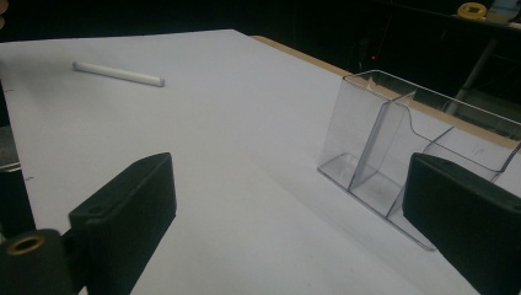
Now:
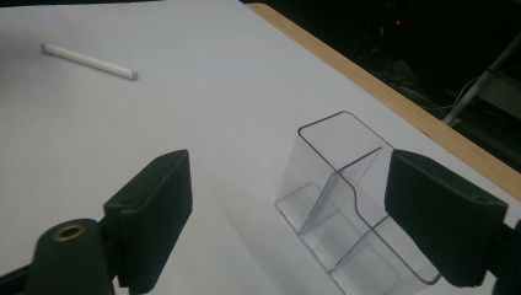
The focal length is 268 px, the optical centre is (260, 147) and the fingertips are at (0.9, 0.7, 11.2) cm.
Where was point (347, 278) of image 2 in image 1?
[403, 219]
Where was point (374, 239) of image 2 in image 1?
[437, 149]
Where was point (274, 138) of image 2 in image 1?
[302, 124]
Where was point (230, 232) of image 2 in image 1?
[282, 193]
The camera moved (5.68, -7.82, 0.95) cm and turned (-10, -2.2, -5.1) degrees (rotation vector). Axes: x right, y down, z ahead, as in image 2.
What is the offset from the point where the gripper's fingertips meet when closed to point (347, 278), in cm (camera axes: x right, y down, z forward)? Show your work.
Same point in image 1: (403, 219)
Lens distortion: small
Without the rotation = (403, 219) rotated by (10, 2.2, 5.1) degrees = (406, 184)
Parallax in y = 184 - 278 = -94 px
Pixels from centre = 184 - 147 = 37 px
Depth = (focal length * move down - pixels from centre * move ahead) / parallax = (268 * (-7.82) - 37 * 0.95) / (-94) = (-2095.76 - 35.15) / (-94) = -2130.91 / (-94) = 22.7 cm
Right of the camera ≈ 7.5 cm
Down from the camera ≈ 11.3 cm
From the fingertips = (right, down, depth) - fingertips = (7.5, 11.3, 22.7) - (0.9, 0.7, 11.2) = (6.6, 10.6, 11.5) cm
Between the fingers? no
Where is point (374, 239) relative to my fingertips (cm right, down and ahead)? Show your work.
Same point in image 1: (437, 149)
Lens distortion: small
Without the rotation = (437, 149) rotated by (10, 2.2, 5.1) degrees = (455, 118)
Parallax in y = 118 - 239 = -121 px
Pixels from centre = 118 - 147 = -29 px
Depth = (focal length * move down - pixels from centre * move ahead) / parallax = (268 * (-7.82) - (-29) * 0.95) / (-121) = (-2095.76 - (-27.55)) / (-121) = -2068.21 / (-121) = 17.1 cm
Right of the camera = (x - centre x) * depth / focal length = (374 - 260) * 17.1 / 268 = 7.3 cm
Down from the camera = (y - centre y) * depth / focal length = (239 - 147) * 17.1 / 268 = 5.9 cm
From the fingertips = (right, down, depth) - fingertips = (7.3, 5.9, 17.1) - (0.9, 0.7, 11.2) = (6.4, 5.2, 5.9) cm
Between the fingers? no
